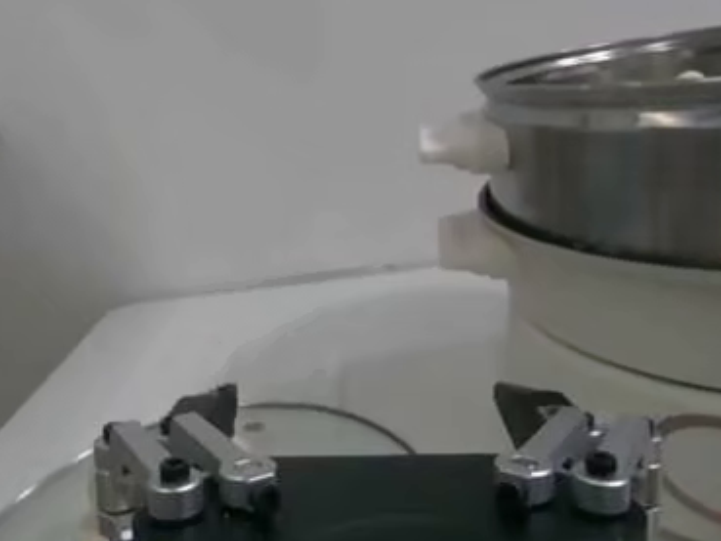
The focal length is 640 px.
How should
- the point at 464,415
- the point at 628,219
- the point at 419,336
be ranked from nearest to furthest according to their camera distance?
the point at 628,219, the point at 464,415, the point at 419,336

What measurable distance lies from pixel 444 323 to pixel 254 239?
245 millimetres

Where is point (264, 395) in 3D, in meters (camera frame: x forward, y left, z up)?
(0.502, 0.075, -0.097)

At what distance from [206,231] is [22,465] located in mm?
320

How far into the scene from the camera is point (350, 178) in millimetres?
684

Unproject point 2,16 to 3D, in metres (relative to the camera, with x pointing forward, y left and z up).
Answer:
(0.630, 0.368, 0.260)

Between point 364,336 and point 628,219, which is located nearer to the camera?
point 628,219

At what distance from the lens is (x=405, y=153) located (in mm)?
673

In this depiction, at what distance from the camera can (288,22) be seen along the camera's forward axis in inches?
24.77

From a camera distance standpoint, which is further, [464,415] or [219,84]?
[219,84]

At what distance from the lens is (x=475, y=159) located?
0.335 metres

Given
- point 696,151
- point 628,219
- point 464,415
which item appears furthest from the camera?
point 464,415

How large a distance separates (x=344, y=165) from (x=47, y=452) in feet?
1.275

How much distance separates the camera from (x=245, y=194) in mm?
691

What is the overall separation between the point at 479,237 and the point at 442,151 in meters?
0.059

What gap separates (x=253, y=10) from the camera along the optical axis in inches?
24.64

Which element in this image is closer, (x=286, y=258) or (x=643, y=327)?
(x=643, y=327)

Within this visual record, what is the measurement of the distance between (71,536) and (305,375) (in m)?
0.207

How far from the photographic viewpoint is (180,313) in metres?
0.678

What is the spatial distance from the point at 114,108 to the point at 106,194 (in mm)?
95

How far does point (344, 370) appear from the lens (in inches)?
20.60

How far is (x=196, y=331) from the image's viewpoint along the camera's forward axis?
635 mm

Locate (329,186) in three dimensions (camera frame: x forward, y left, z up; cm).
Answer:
(68.7, 3.4, 9.0)
